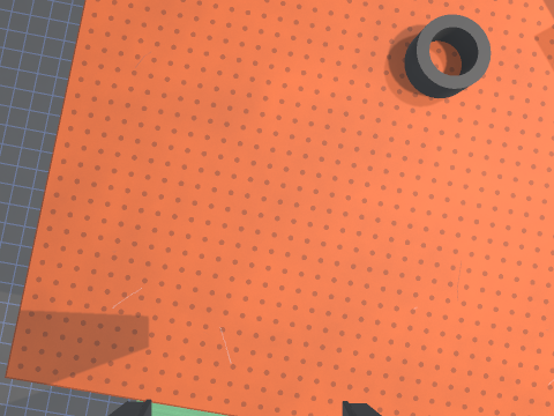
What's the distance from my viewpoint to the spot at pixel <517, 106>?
10.8 in
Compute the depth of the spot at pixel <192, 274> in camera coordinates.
9.9 in
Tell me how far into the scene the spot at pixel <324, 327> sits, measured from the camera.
10.1 in
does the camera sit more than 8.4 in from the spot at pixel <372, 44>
yes
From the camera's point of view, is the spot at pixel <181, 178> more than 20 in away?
no
